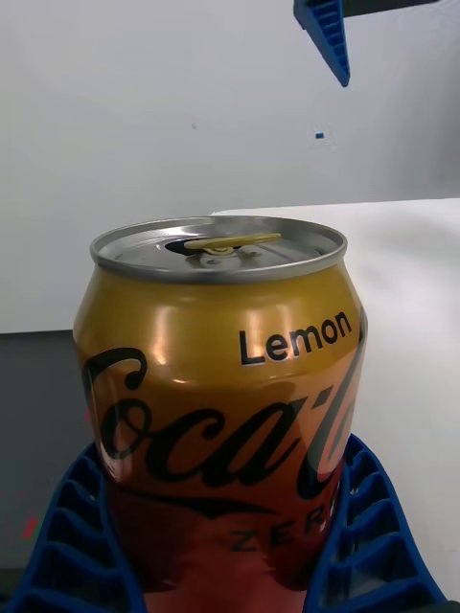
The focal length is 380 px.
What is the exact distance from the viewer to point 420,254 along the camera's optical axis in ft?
1.592

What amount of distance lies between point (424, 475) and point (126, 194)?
65.25 inches

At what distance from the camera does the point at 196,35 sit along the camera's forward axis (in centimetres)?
133.6

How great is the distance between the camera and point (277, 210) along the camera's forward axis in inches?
30.50

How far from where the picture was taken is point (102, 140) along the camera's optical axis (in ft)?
4.994

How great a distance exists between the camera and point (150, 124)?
1.489 metres

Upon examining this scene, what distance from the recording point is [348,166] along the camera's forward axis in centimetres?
154.8

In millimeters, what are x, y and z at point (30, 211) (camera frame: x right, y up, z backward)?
(-874, 440, -1668)

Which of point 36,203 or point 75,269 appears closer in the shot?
point 36,203

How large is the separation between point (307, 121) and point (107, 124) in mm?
790

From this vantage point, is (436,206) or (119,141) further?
(119,141)

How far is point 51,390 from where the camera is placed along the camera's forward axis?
5.294 feet

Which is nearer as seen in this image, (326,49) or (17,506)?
(326,49)

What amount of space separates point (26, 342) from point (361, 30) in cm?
203.1

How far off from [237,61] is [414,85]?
2.209ft

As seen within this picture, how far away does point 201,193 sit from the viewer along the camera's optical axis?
1627 mm

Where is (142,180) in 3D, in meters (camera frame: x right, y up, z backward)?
(-0.358, 0.552, -1.607)

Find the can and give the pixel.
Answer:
(218, 383)
